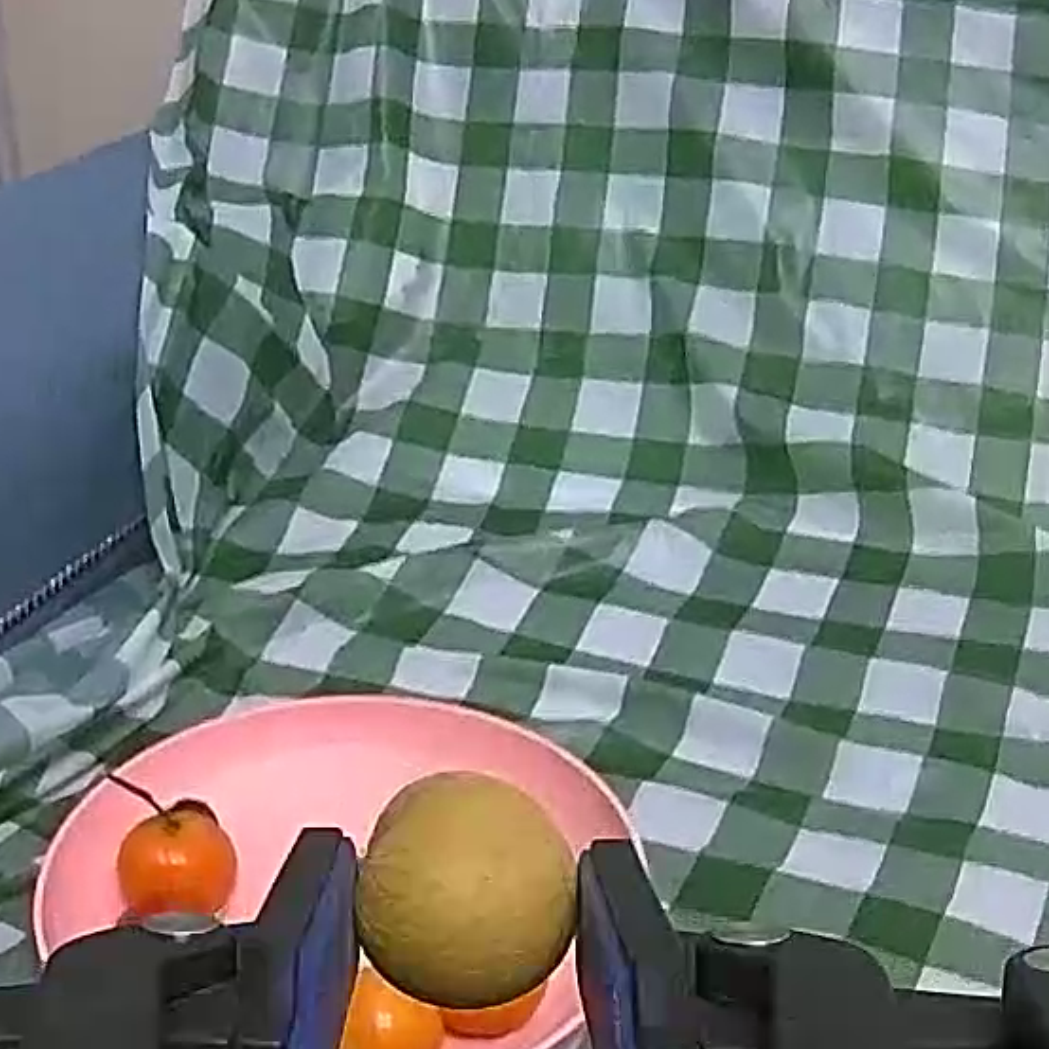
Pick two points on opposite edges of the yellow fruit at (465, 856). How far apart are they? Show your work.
True span ≈ 2.4 cm
Edge pixels: (465, 773), (465, 1010)
Span in the image = 1010 - 773 = 237 px
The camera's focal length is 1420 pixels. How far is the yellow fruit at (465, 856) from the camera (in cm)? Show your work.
Distance from the camera = focal length · true span / span in the image = 1420 · 2.4 / 237 = 14.4 cm
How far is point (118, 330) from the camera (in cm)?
63.1
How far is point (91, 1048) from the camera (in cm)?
8.1
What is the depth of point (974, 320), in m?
0.682
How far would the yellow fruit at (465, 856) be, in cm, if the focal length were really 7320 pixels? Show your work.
Distance from the camera = focal length · true span / span in the image = 7320 · 2.4 / 237 = 74.1 cm
